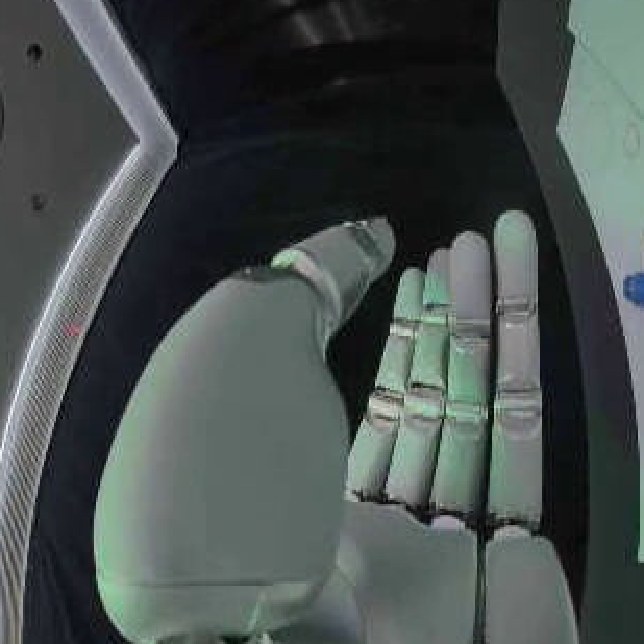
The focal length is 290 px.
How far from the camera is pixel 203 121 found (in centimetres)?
138.0

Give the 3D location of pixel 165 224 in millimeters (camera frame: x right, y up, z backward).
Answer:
(-688, 350, -1111)

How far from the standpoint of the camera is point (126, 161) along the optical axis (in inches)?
47.06

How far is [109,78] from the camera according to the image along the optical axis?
1052mm

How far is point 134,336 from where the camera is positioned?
0.887m

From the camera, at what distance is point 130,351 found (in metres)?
0.866

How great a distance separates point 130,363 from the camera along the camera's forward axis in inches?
33.11

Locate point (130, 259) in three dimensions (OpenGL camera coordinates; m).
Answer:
(-0.877, 0.236, -1.111)

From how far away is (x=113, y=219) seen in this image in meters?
1.149

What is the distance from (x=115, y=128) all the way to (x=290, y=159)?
1.046 m

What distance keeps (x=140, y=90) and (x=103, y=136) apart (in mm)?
329

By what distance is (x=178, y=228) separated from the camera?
1.052 meters

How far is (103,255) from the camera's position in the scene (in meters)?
1.105

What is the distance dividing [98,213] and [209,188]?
61.2 centimetres

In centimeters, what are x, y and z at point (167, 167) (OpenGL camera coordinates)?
(-87.8, 71.1, -139.0)
